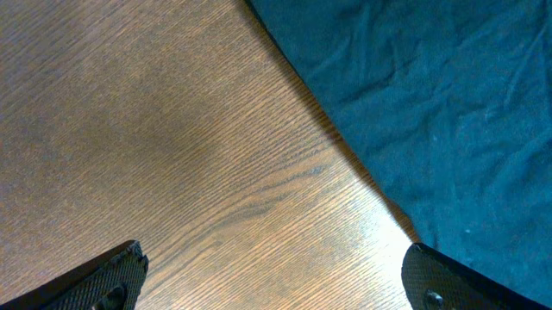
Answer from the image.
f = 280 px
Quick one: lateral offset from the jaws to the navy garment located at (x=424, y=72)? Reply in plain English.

The sideways correction needed to align the end effector with the navy garment located at (x=424, y=72) is 3.9 in to the right.

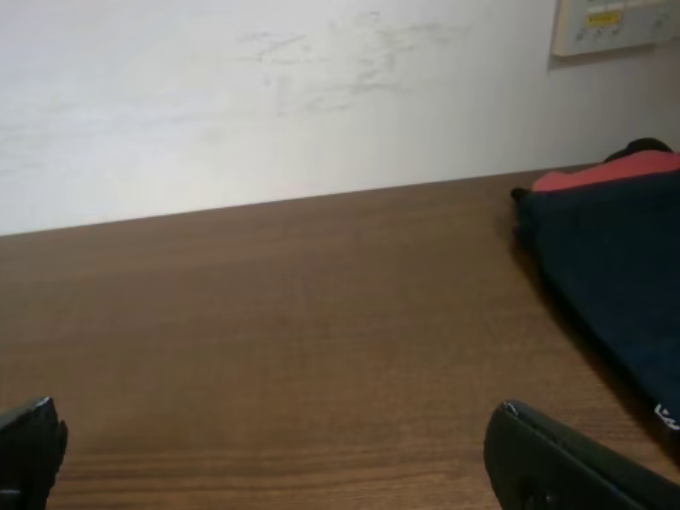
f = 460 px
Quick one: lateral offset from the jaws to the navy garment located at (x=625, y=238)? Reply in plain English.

The sideways correction needed to align the end effector with the navy garment located at (x=625, y=238) is 11.6 in to the right.

